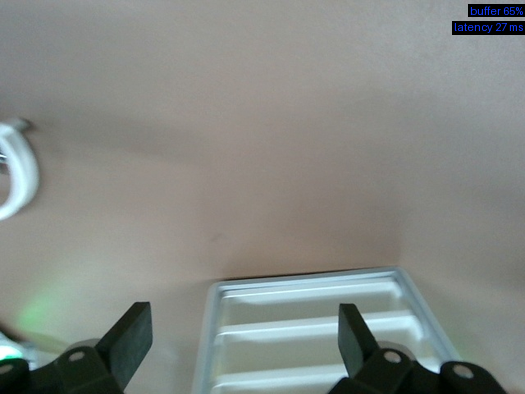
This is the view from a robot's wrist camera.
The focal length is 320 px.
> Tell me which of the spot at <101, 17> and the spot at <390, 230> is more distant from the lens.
It would be the spot at <390, 230>.
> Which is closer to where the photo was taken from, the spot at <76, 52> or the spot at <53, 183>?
The spot at <76, 52> is in front.
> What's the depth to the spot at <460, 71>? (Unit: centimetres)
It's roughly 34.3 cm from the lens.
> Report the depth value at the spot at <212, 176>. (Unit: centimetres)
Close to 40.3 cm.
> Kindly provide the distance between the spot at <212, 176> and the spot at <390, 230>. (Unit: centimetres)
Estimated: 25.7 cm.
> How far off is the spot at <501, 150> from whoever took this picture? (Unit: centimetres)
That's 38.8 cm.
